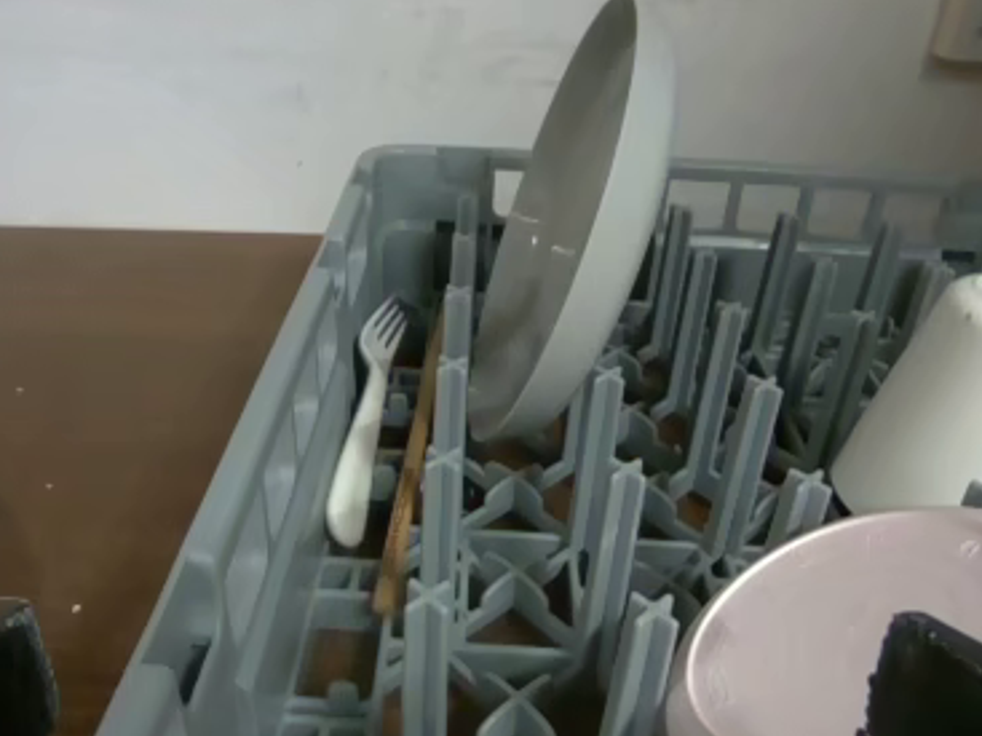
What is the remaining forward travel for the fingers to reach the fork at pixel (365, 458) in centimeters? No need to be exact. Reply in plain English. About 23 cm along the axis.
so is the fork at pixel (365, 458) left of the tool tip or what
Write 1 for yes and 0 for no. 1
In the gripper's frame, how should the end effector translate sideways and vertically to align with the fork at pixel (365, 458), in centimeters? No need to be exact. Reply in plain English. You'd move 4 cm left and 12 cm down.
